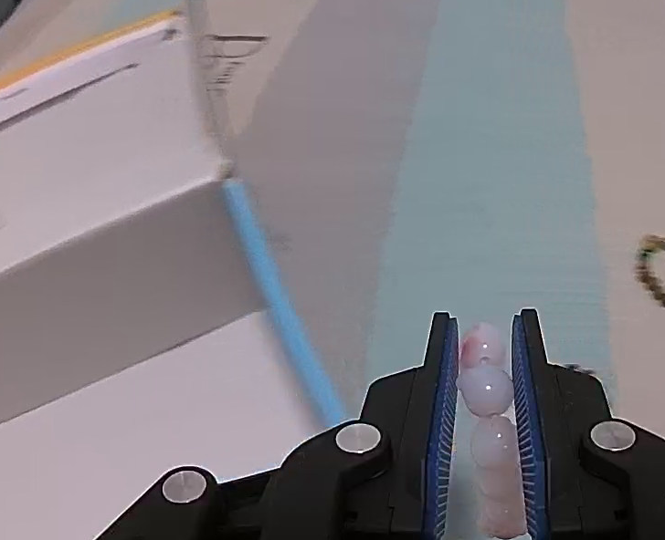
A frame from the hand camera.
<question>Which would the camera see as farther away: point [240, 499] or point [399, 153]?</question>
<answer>point [399, 153]</answer>
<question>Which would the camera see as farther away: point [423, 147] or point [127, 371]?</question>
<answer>point [423, 147]</answer>
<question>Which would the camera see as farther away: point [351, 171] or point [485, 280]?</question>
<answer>point [351, 171]</answer>
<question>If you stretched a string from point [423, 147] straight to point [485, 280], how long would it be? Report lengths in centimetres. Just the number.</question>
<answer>13.8</answer>
